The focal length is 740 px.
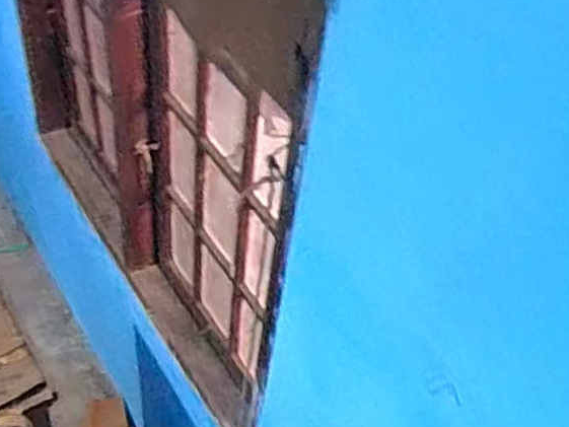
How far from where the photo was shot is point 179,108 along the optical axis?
1495 mm

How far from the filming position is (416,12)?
2.813 ft

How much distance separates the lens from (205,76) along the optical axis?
1384mm

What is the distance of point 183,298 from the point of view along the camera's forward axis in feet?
5.956

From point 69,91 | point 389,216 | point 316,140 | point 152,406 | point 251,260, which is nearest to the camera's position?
point 316,140

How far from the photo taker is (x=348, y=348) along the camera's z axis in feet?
4.095

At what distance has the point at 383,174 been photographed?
3.443 feet

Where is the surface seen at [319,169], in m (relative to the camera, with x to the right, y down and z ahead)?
(0.050, -0.061, 1.036)

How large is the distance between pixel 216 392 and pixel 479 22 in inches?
45.32

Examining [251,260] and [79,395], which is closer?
[251,260]

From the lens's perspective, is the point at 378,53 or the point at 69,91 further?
the point at 69,91

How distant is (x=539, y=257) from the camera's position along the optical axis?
1039mm

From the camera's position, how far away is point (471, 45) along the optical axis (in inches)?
35.16

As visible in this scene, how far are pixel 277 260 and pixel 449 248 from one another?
29.1 cm

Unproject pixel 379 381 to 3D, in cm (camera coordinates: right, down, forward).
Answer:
(15.9, 28.1, 124.9)

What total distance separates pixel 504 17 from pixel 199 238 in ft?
3.158

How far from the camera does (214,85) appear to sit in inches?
53.60

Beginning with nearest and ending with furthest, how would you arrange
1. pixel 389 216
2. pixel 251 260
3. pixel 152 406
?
pixel 389 216
pixel 251 260
pixel 152 406

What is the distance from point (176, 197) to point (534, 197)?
85.9cm

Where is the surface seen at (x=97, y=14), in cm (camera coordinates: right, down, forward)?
(-41.7, -44.4, 162.9)

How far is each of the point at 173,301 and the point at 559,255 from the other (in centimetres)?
107.6

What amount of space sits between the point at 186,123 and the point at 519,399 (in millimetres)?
820

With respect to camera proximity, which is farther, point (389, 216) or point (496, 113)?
point (389, 216)
